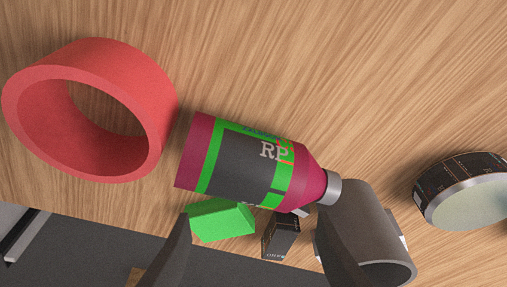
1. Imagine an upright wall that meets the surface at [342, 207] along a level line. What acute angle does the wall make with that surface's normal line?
87 deg.
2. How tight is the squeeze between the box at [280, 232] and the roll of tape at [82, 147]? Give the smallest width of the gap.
146 millimetres.
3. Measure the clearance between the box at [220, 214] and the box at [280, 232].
19 millimetres.
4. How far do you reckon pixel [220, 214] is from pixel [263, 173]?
110 millimetres.
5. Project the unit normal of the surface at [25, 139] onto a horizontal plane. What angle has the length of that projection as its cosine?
89 deg.
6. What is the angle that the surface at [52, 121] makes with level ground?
90 deg.
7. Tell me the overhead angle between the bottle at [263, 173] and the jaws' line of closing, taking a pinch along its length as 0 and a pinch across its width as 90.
21 deg.
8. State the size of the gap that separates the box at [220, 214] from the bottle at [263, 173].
39 millimetres.
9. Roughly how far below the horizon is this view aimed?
51 deg.
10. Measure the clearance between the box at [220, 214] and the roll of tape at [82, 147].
91 millimetres.
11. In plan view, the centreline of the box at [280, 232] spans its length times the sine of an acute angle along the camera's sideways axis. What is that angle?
12 deg.
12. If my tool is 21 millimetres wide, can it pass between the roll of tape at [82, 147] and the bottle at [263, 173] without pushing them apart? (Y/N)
N.
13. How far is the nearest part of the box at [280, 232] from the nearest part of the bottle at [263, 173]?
55 millimetres.
